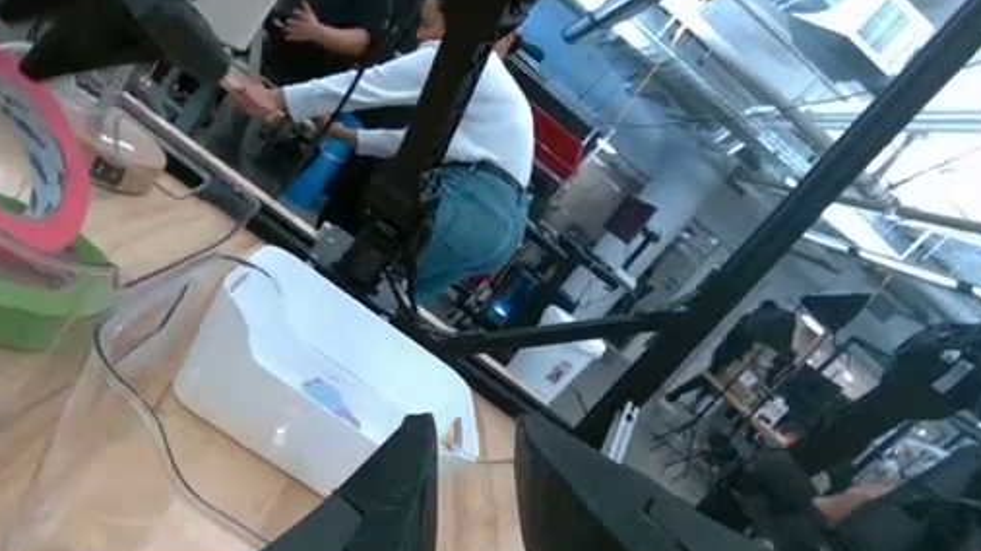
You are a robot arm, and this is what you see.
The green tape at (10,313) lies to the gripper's left.
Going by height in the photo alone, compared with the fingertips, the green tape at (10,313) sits higher.
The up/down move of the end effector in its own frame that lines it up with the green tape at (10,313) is 44 mm down.
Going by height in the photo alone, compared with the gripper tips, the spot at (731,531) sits lower.
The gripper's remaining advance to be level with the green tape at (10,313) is 214 mm.
